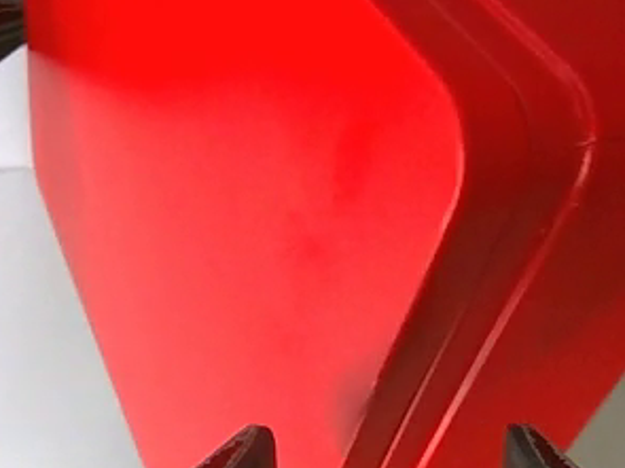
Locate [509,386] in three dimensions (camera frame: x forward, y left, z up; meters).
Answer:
(0.162, -0.040, -0.031)

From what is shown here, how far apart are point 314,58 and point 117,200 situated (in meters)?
0.14

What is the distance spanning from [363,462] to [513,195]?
0.225ft

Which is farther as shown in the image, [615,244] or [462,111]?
[615,244]

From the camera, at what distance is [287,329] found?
6.84 inches

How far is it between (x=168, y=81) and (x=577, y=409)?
12.7 cm

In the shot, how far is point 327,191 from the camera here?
15.1 cm

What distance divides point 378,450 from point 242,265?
0.177ft

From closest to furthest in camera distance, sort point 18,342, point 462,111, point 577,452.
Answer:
point 462,111 < point 577,452 < point 18,342

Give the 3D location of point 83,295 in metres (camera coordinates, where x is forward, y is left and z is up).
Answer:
(0.337, 0.089, -0.025)

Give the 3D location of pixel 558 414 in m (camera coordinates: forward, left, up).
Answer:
(0.185, -0.057, -0.042)

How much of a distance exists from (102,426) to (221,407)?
15.21 inches

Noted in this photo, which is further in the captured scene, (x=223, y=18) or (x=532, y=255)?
(x=223, y=18)

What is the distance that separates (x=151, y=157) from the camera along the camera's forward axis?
0.23 metres

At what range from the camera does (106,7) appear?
0.25m

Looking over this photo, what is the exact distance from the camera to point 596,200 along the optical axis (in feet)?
0.42

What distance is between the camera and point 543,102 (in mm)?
122

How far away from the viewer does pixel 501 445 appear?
0.18 metres

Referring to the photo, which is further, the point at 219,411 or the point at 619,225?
the point at 219,411

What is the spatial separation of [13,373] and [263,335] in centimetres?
40.4

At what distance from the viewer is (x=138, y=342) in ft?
0.91

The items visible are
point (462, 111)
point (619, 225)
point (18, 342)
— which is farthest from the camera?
point (18, 342)

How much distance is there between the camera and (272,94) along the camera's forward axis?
16.4 cm
